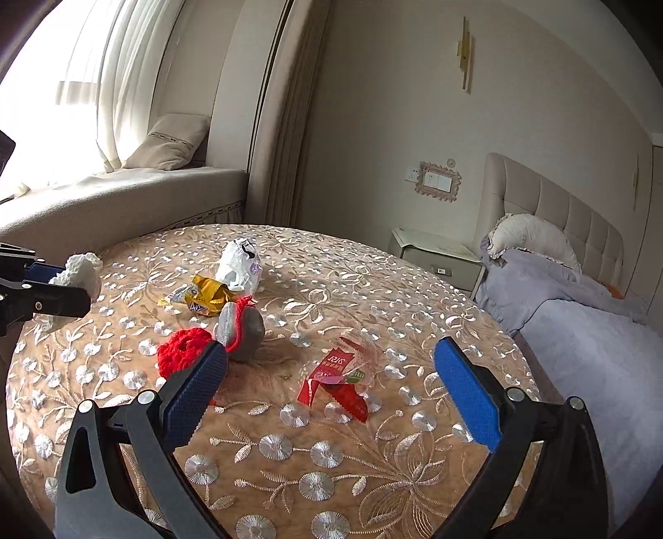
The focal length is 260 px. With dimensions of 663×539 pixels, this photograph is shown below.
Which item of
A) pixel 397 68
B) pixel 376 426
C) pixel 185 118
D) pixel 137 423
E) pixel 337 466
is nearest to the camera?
pixel 137 423

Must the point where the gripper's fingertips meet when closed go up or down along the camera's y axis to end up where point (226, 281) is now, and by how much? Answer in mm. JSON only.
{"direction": "up", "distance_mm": 25}

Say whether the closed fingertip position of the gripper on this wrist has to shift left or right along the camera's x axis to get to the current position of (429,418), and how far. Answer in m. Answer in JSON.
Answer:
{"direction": "right", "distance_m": 0.091}

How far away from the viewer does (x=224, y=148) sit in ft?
3.313

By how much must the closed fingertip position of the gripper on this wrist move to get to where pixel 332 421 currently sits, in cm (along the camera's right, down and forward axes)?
(0.1, 8.8, 5.8)

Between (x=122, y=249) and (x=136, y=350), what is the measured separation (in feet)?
1.020

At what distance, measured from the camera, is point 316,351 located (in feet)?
0.877

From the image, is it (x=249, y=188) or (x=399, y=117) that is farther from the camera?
(x=399, y=117)

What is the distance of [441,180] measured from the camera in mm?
1349

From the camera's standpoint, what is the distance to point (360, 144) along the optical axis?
1.319 m

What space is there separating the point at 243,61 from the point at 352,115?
686 millimetres

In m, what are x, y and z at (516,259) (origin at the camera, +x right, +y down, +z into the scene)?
(0.883, -0.062, 0.978)

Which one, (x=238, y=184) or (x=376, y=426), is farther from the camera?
(x=238, y=184)

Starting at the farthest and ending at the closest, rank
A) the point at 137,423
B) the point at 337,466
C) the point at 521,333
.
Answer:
the point at 521,333 → the point at 337,466 → the point at 137,423

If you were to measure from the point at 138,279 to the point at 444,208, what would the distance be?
1526mm

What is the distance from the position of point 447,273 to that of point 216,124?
134.6 cm

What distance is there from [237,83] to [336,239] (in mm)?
930

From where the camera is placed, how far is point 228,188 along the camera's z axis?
896 mm

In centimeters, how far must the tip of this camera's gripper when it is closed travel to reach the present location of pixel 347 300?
25.5

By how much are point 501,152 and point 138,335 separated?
1.812 m

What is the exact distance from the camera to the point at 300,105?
980 millimetres

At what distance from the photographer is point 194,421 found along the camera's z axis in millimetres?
72

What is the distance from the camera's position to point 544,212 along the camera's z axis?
1.194m

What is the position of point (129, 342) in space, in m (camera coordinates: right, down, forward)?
(-0.218, 0.075, 0.204)

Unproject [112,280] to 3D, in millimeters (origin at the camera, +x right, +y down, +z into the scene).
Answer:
(-343, 11, 289)

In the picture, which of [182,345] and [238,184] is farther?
[238,184]

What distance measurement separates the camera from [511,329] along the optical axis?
0.841 m
